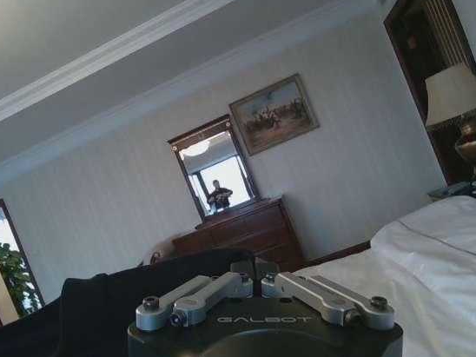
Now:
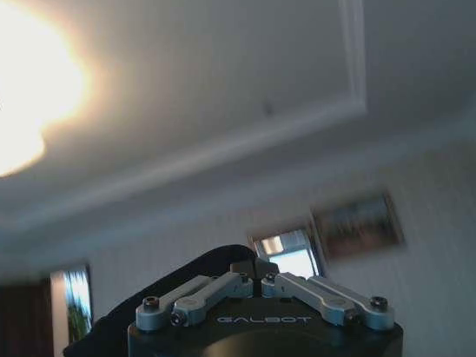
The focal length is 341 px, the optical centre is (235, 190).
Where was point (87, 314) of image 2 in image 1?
[17, 252]
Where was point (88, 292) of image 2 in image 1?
[11, 231]
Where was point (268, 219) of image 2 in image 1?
[187, 122]
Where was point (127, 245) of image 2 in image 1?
[42, 175]
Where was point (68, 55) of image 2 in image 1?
out of view
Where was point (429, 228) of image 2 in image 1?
[338, 106]
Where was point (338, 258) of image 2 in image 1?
[260, 149]
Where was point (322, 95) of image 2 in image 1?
out of view
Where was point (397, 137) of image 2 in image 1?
[303, 18]
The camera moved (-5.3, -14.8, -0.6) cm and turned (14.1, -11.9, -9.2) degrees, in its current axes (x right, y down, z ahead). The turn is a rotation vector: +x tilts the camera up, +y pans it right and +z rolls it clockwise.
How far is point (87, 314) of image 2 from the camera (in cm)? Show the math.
In image 1: (17, 252)
Lens distortion: small
Without the rotation = (17, 252) rotated by (-14.1, 11.9, 9.2) degrees = (83, 303)
Shift in y = 303 - 314 = -11 px
Pixels from centre = 303 - 190 = 113 px
Depth = (focal length * move down - pixels from centre * move ahead) / shift = (341 * (-14.8) - 113 * (-0.6)) / (-11) = (-5046.8 - (-67.8)) / (-11) = -4979 / (-11) = 452.6 cm
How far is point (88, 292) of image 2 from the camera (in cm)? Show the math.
In image 1: (11, 231)
Lens distortion: small
Without the rotation = (11, 231) rotated by (-14.1, 11.9, 9.2) degrees = (84, 281)
Shift in y = 281 - 292 = -11 px
Pixels from centre = 281 - 190 = 91 px
Depth = (focal length * move down - pixels from centre * move ahead) / shift = (341 * (-14.8) - 91 * (-0.6)) / (-11) = (-5046.8 - (-54.6)) / (-11) = -4992.2 / (-11) = 453.8 cm
